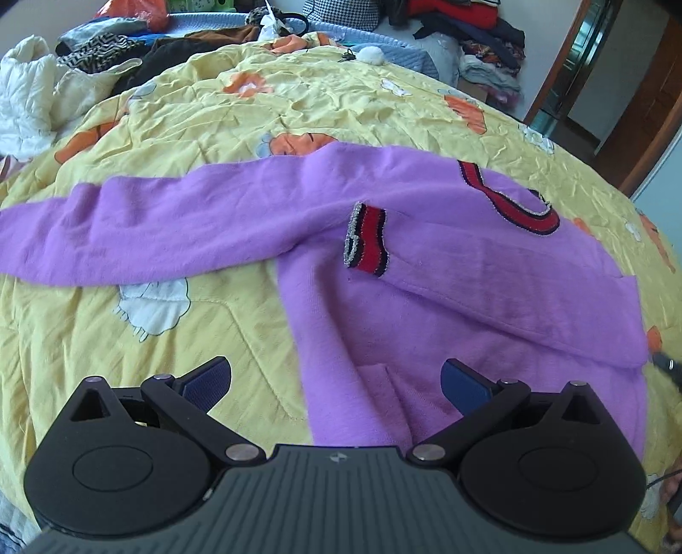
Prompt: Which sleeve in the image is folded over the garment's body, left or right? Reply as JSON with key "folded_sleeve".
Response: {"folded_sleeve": "right"}

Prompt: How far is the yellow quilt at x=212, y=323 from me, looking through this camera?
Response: ~224 mm

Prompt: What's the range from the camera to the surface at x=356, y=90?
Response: ~467 mm

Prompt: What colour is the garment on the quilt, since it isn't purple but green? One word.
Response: Purple

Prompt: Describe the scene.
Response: A garment with red and black trim lies on a patterned quilt, with one sleeve stretched out to the left and the other folded across its front. Piles of clothes and fabric sit in the background, and a doorway is visible at the upper right. The dark gripper is at the bottom of the view.

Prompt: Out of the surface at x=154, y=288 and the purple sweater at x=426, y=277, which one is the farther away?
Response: the purple sweater at x=426, y=277

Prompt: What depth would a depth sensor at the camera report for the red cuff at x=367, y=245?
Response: ~270 mm

